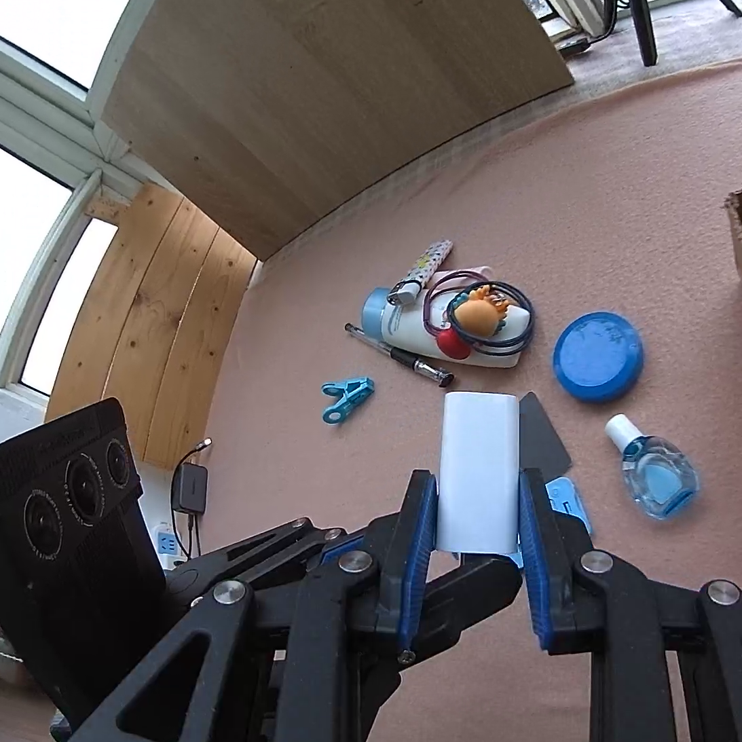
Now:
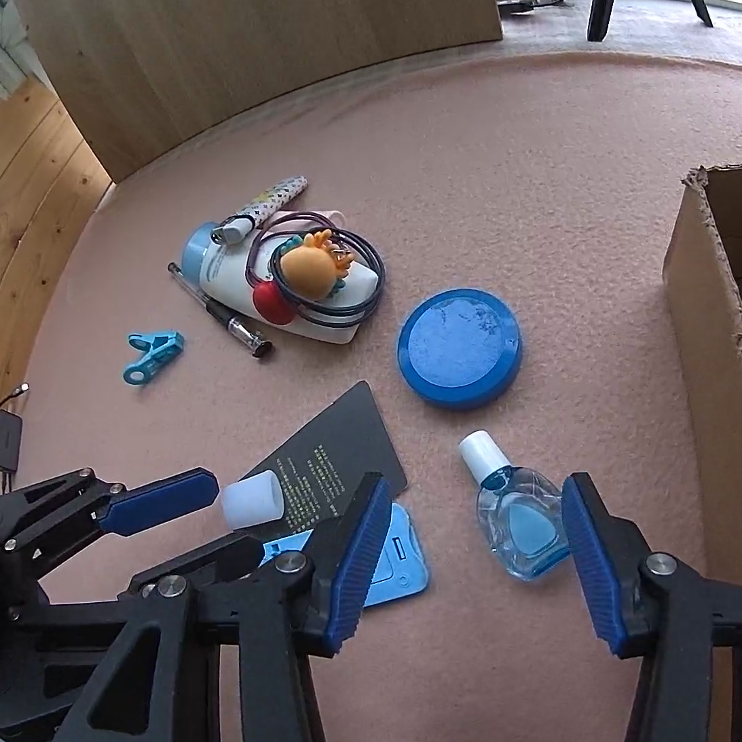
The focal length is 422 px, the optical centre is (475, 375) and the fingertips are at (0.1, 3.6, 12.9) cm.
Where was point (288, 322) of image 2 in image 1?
[466, 356]
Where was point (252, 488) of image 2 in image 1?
[465, 488]
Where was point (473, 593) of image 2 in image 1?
[623, 539]
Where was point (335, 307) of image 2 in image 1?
[501, 341]
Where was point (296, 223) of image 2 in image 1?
[455, 281]
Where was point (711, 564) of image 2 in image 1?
out of view
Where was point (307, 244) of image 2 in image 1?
[472, 298]
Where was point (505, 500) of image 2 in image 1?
[641, 462]
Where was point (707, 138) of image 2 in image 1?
out of view
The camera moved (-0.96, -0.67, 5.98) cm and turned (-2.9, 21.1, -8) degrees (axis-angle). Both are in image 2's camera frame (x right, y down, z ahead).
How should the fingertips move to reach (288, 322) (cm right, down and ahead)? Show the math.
In image 1: (466, 356)
Lens distortion: too large to triangulate
Estimated depth ≈ 17.4 cm
Right of the camera ≈ -8.4 cm
Down from the camera ≈ -2.4 cm
Offset = (right, down, depth) − fingertips = (-8.4, -2.4, 17.4) − (0.1, 3.6, 12.9) = (-8.5, -6.0, 4.5) cm
Would the fingertips close on that exact spot? no
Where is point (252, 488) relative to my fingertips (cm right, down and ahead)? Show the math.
In image 1: (465, 488)
Lens distortion: too large to triangulate
Estimated depth ≈ 16.0 cm
Right of the camera ≈ -9.7 cm
Down from the camera ≈ 4.9 cm
Offset = (right, down, depth) − fingertips = (-9.7, 4.9, 16.0) − (0.1, 3.6, 12.9) = (-9.8, 1.3, 3.1) cm
Would the fingertips close on that exact spot? no
